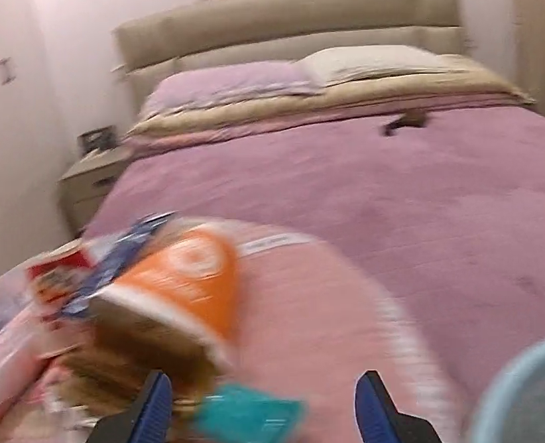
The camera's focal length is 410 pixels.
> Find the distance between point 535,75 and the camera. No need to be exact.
196 centimetres.
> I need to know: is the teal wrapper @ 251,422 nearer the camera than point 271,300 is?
Yes.
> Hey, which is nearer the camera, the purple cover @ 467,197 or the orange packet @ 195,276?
The orange packet.
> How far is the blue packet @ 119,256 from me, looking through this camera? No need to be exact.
30 centimetres.
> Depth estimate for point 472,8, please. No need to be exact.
205 centimetres.
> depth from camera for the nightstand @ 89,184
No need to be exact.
200 centimetres.
